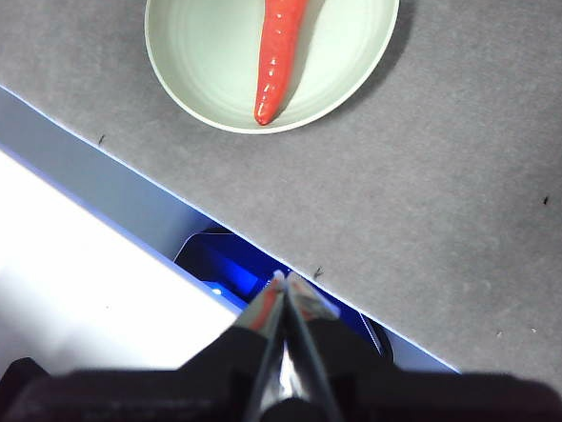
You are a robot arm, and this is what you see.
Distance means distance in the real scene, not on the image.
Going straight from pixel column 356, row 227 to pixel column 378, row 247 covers 2.2 centimetres.
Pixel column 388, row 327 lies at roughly 30.8 centimetres from the camera.
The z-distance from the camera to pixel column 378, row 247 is 31.5 centimetres.
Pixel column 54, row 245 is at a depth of 38.4 centimetres.
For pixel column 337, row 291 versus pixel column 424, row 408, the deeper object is pixel column 337, row 291.
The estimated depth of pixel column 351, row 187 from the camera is 32.4 centimetres.
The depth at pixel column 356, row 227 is 32.0 centimetres.
